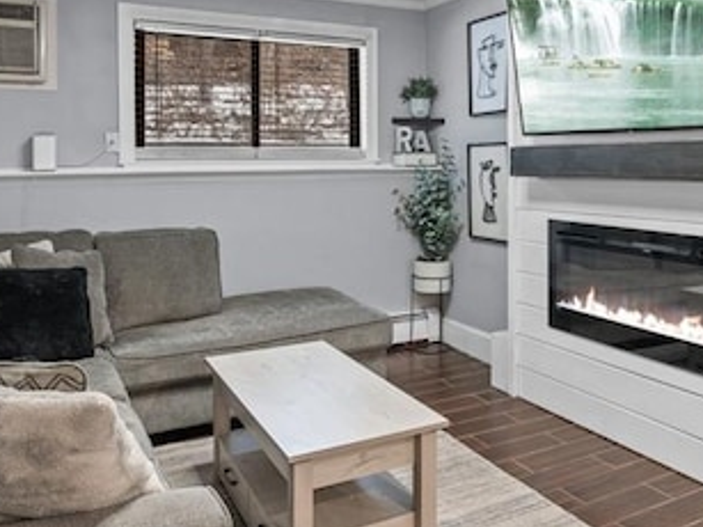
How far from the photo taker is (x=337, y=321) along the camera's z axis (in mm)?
3893

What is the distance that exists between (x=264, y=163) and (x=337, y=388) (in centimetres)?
238

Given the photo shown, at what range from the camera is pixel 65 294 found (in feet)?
11.1

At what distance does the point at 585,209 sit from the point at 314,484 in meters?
2.03

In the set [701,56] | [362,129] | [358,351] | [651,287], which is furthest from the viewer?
[362,129]

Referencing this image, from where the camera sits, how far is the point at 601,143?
3228 millimetres

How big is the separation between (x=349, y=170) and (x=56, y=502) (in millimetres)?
3670

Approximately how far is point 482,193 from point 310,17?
168cm

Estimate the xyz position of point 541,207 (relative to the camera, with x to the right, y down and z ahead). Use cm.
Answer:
(105, -31, 377)

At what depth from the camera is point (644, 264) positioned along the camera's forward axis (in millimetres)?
3166

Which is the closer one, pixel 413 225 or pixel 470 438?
pixel 470 438

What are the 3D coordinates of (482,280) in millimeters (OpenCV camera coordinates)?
(893, 108, 4721)

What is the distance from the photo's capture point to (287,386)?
2.72 meters

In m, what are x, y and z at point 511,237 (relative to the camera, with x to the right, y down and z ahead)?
(0.93, -0.16, 3.99)

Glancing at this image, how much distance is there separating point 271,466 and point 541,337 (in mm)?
1700

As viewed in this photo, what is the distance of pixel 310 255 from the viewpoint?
4.92m

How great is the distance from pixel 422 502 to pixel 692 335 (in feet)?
4.84

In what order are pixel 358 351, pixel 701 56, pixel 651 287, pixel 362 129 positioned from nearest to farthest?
pixel 701 56, pixel 651 287, pixel 358 351, pixel 362 129

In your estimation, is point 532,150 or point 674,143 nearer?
point 674,143

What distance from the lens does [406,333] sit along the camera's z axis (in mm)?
5211

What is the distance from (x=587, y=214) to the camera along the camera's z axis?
3446 millimetres

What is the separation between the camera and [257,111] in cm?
478

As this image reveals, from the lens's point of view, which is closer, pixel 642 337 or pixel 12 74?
pixel 642 337
